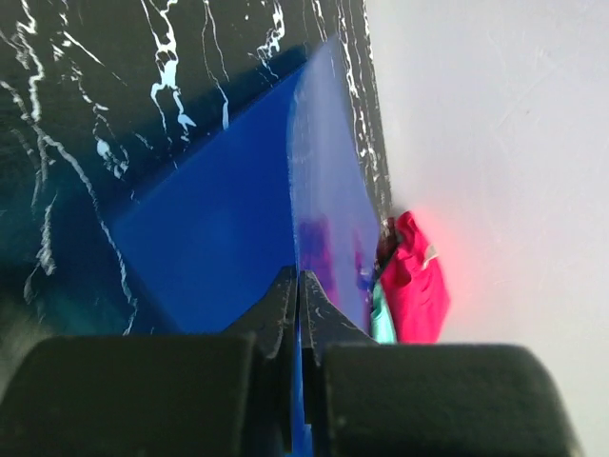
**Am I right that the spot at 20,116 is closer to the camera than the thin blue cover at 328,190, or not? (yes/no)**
yes

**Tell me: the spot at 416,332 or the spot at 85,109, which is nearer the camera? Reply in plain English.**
The nearer to the camera, of the spot at 416,332 and the spot at 85,109, is the spot at 85,109.

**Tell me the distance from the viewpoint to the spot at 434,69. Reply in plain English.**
Relative to the camera, the spot at 434,69 sits at a depth of 54 cm.

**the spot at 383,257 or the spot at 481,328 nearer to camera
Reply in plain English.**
Checking the spot at 383,257 against the spot at 481,328, the one with less depth is the spot at 383,257.

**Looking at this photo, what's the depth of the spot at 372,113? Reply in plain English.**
In this image, the depth of the spot at 372,113 is roughly 51 cm.

